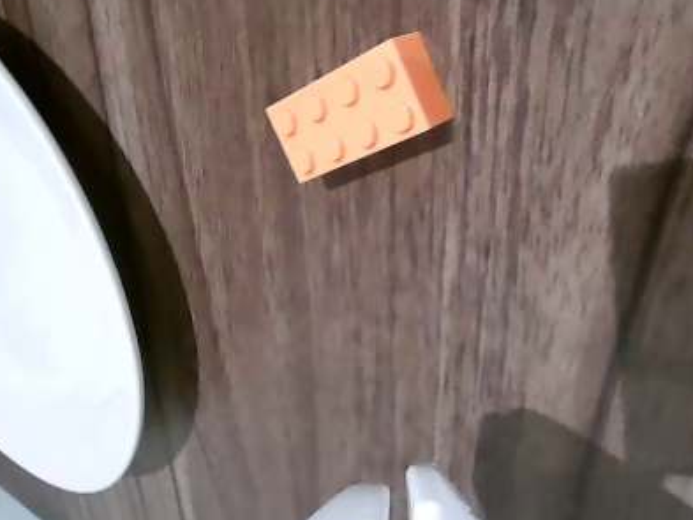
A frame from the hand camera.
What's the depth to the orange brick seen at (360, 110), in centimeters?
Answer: 11.2 cm
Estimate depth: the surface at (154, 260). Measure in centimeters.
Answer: 18.5 cm
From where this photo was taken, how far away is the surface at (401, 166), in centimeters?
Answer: 12.3 cm
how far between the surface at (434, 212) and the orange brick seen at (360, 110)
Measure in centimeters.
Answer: 2.6 cm
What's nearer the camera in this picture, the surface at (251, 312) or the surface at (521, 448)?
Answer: the surface at (521, 448)
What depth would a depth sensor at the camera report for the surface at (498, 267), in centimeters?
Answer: 11.8 cm
